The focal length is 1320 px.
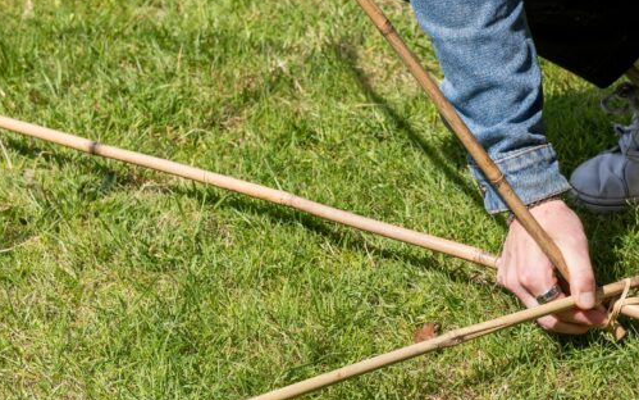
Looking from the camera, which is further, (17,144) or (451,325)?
(17,144)

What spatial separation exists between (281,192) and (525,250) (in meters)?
0.48

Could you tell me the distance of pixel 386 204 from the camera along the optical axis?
2.24 meters

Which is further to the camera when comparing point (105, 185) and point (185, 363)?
point (105, 185)

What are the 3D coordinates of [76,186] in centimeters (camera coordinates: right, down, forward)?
(-42, -2, 234)

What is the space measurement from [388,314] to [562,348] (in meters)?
0.28

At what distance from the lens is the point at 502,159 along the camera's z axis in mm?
1807

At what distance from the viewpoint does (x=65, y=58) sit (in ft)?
8.62

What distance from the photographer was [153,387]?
1938 millimetres

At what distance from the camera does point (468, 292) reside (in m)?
2.05

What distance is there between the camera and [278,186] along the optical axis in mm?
2303

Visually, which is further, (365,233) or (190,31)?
(190,31)

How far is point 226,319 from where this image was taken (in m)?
2.03

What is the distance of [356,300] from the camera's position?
205cm

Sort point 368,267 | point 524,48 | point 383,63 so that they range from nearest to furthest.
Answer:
point 524,48 → point 368,267 → point 383,63

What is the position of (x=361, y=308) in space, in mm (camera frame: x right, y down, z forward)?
(66, 168, 2039)

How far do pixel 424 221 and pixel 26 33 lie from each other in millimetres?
966

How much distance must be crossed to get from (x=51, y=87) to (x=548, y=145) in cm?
113

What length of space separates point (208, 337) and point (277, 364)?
0.13 meters

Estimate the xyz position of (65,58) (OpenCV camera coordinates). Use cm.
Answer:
(-49, -28, 263)

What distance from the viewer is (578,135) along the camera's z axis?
7.70 feet

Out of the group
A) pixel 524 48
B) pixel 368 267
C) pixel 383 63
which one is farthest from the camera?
pixel 383 63

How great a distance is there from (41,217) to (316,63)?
617 millimetres
